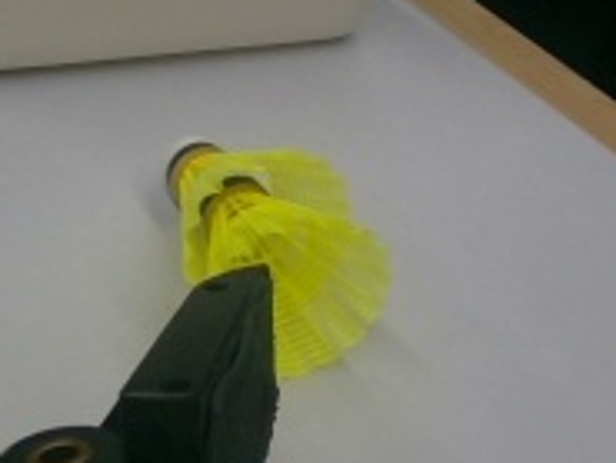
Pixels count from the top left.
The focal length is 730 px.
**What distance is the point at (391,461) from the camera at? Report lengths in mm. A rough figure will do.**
228 mm

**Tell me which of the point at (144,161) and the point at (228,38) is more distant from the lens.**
The point at (228,38)

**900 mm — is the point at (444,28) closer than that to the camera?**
Yes

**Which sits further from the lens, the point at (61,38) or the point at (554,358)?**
The point at (61,38)

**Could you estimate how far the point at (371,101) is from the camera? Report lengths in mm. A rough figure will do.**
393 mm

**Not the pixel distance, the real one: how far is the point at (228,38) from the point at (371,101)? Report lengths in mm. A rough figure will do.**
81 mm

